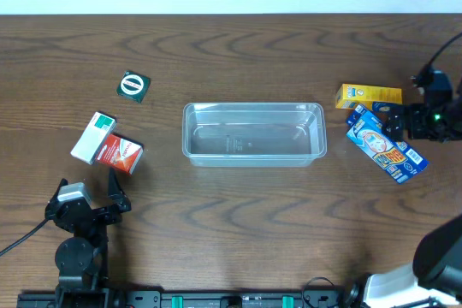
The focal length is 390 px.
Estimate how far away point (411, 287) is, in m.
0.530
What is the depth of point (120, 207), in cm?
73.0
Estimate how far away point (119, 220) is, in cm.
73.2
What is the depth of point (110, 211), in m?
0.685
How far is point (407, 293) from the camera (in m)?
0.548
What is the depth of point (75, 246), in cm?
59.5
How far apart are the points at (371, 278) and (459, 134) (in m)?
0.301
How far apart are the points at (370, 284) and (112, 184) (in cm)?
48.7
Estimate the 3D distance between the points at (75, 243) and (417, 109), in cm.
62.1
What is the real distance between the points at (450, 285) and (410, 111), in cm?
33.7
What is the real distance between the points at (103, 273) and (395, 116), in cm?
58.6
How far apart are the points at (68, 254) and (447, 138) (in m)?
0.672
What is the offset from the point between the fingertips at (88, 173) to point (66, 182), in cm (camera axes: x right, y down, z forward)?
-4.4, 1.8, 0.2
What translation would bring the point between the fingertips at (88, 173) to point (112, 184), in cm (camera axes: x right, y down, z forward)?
5.7, 1.8, -4.3
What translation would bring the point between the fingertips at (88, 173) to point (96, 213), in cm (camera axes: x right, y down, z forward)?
3.6, 6.7, -7.2
